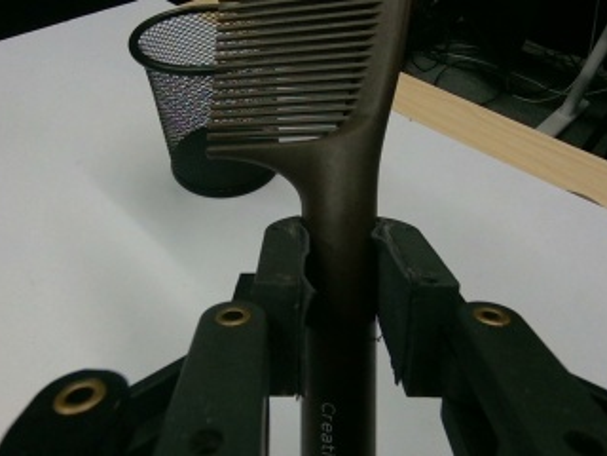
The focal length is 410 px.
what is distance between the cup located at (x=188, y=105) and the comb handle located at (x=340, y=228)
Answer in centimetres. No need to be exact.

18

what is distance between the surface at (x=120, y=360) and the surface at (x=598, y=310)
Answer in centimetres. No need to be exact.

26

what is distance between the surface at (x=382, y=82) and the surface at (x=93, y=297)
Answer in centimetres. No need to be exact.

22

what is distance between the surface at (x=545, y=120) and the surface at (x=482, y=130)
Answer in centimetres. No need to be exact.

124

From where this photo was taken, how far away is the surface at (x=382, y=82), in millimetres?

84

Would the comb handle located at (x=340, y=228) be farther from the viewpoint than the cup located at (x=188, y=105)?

no

